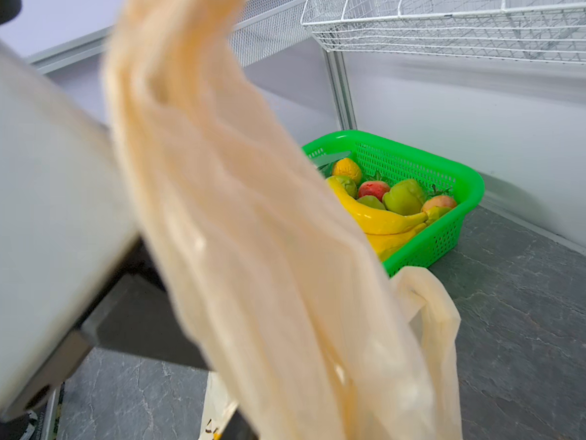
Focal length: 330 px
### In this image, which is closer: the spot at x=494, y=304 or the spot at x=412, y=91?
the spot at x=494, y=304

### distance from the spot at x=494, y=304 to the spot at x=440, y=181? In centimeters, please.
about 18.3 cm

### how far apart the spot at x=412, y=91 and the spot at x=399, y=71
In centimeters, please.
about 4.6 cm

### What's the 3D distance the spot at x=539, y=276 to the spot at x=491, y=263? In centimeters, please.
about 5.6 cm

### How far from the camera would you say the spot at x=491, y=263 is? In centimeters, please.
about 44.6 cm

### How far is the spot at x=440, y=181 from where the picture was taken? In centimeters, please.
about 49.7 cm

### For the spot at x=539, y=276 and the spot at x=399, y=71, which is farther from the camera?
the spot at x=399, y=71

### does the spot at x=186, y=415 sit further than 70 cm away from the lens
no

